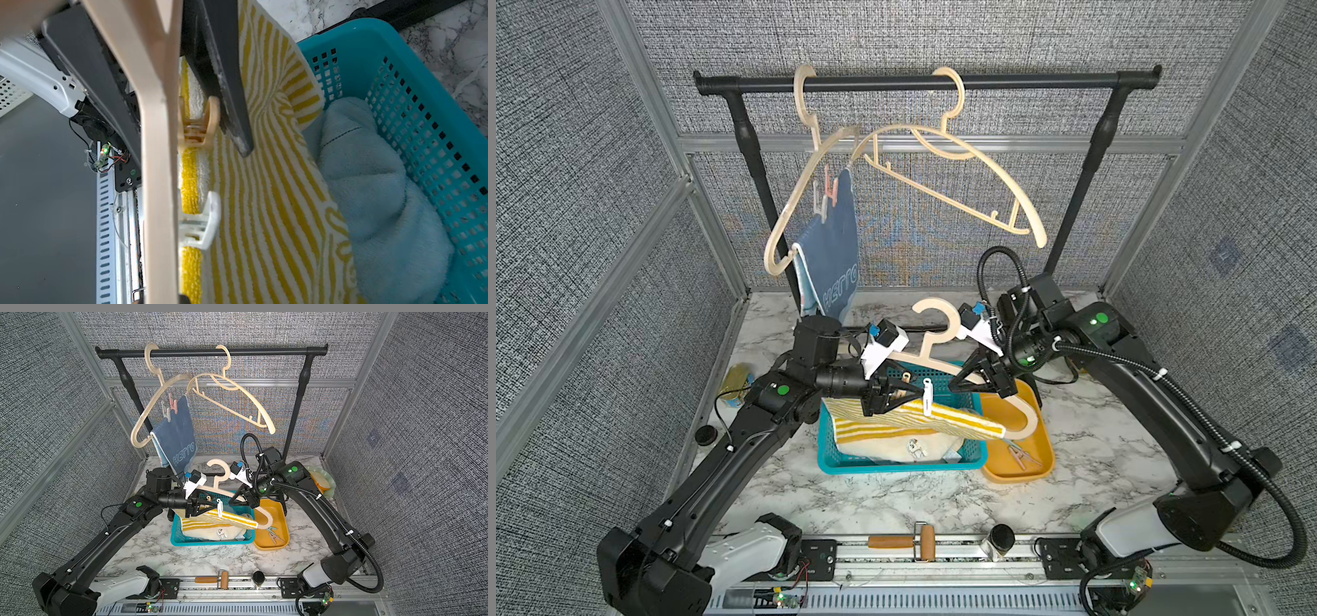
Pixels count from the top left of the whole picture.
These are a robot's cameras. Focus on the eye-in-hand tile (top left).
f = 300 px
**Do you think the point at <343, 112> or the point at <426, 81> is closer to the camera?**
The point at <426, 81>

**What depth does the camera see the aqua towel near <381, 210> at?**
358 mm

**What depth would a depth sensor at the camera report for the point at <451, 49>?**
463 mm

